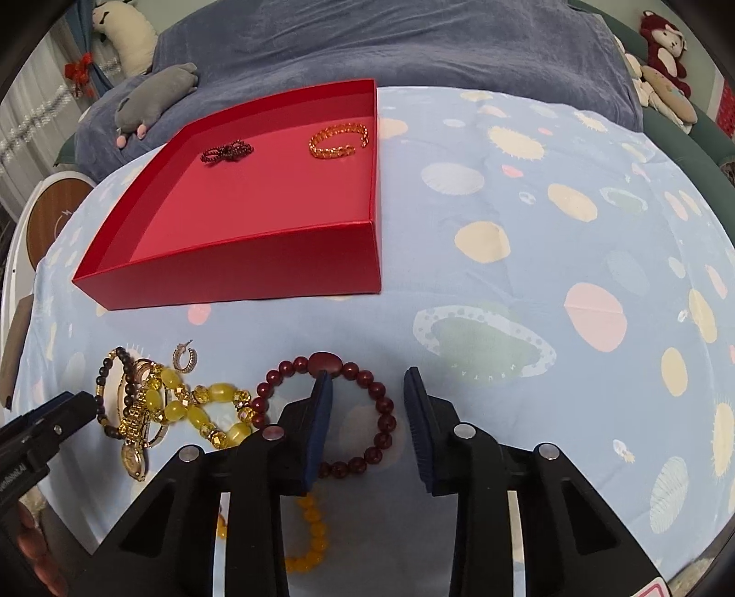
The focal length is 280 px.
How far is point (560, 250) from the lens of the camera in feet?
0.496

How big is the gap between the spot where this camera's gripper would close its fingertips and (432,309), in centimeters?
4.9

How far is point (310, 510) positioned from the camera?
0.098 m

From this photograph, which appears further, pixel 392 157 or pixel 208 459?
pixel 392 157

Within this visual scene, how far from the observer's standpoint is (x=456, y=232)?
0.165 meters

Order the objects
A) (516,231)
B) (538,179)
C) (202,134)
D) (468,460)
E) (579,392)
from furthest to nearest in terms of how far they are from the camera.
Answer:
(202,134), (538,179), (516,231), (579,392), (468,460)

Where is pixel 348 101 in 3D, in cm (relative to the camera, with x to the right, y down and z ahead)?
(-2.2, -22.2, 24.6)

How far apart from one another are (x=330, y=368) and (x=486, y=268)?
0.099 meters

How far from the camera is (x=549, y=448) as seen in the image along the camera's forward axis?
0.063 meters

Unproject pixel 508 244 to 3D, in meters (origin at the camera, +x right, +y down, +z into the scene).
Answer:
(0.085, -0.040, 0.157)

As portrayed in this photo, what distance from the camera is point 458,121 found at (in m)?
0.247

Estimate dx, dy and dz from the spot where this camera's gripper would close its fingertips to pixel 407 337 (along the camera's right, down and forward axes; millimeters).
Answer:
(17, -23, 6)

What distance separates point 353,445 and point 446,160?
0.713 ft

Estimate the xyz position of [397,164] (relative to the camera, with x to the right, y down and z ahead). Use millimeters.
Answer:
(23, -117, 209)

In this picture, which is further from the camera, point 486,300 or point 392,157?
point 392,157

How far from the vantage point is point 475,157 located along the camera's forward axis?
0.207 metres

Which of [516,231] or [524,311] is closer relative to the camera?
[524,311]

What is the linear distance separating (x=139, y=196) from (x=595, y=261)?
0.392m

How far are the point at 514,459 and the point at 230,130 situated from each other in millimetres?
386

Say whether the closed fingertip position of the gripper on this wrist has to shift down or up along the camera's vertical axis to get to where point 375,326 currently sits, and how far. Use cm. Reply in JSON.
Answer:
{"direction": "up", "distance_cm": 2.8}

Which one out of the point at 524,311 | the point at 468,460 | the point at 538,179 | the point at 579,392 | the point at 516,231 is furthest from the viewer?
the point at 538,179

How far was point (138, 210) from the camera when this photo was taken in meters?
0.201

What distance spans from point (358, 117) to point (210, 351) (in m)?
0.275

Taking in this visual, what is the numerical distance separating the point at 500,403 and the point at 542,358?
3.3 cm

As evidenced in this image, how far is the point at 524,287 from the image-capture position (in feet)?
0.462

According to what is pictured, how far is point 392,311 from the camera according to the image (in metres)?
0.143

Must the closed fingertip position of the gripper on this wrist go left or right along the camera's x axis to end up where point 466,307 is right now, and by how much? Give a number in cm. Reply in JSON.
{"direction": "right", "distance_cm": 4.8}
